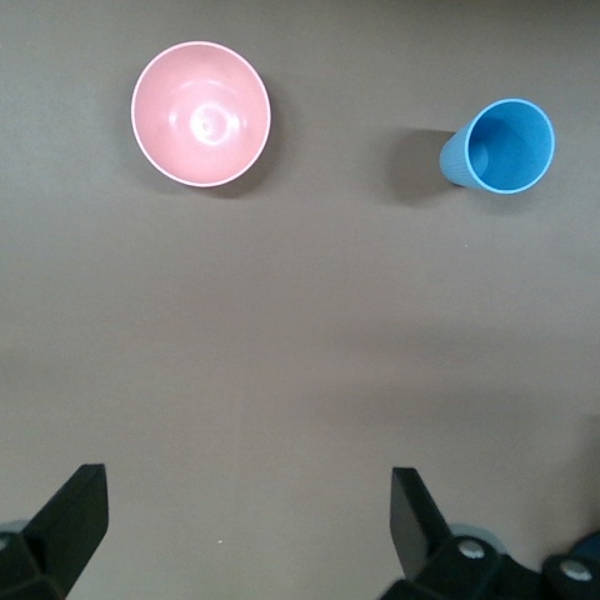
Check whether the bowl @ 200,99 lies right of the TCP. Nope
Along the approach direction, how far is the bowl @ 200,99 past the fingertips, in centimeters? Roughly 36.9 cm ahead of the tips.
